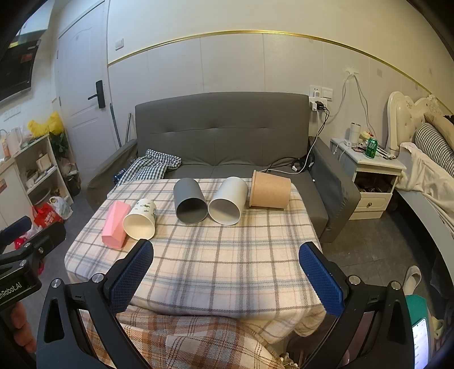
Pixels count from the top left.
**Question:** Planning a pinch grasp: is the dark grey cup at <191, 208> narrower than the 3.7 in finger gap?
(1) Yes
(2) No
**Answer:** 1

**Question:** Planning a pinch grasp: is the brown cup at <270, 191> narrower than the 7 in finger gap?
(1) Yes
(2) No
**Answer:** 1

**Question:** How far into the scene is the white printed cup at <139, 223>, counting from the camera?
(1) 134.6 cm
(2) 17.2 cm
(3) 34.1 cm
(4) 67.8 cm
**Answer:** 3

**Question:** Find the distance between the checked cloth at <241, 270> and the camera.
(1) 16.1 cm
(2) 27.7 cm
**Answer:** 2

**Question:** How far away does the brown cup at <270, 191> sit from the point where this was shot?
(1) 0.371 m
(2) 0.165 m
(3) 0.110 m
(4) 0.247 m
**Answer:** 1

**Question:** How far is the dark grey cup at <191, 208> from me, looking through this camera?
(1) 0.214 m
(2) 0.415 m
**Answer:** 2

